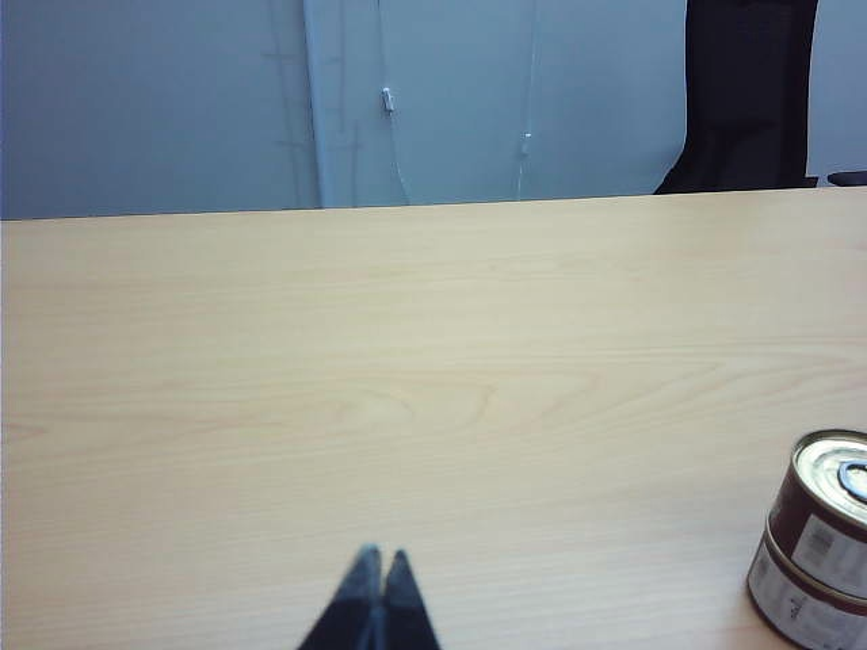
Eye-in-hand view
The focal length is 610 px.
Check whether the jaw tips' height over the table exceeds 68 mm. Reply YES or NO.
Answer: YES.
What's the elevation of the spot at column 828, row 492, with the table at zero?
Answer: 70 mm.
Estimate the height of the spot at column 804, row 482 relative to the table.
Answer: 69 mm.
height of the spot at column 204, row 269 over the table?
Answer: 0 mm.
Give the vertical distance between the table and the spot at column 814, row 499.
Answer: 68 mm.
